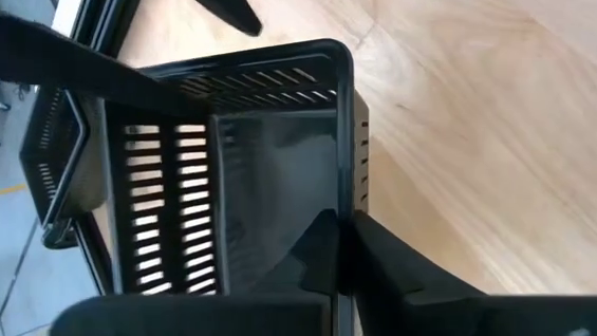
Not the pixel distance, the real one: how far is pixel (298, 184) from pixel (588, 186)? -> Estimated: 12.3 centimetres.
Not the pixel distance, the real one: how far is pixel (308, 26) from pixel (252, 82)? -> Estimated: 11.7 centimetres.
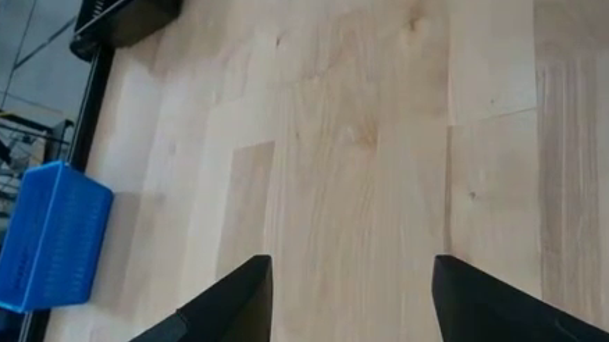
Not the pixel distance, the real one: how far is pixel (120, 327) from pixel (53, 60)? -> Estimated: 386.7 centimetres.
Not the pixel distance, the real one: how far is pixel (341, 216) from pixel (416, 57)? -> Estimated: 10.9 centimetres.
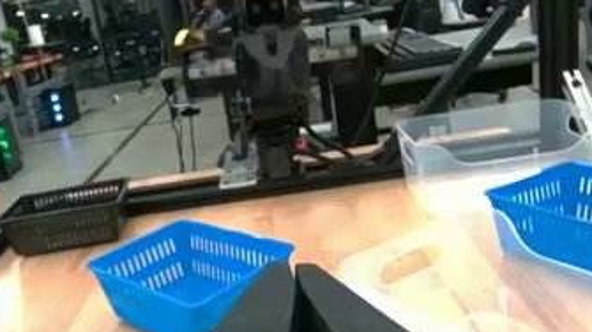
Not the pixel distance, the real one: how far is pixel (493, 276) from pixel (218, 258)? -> Estimated: 23.8 centimetres.
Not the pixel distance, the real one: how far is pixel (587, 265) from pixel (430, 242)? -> Estimated: 14.7 centimetres.
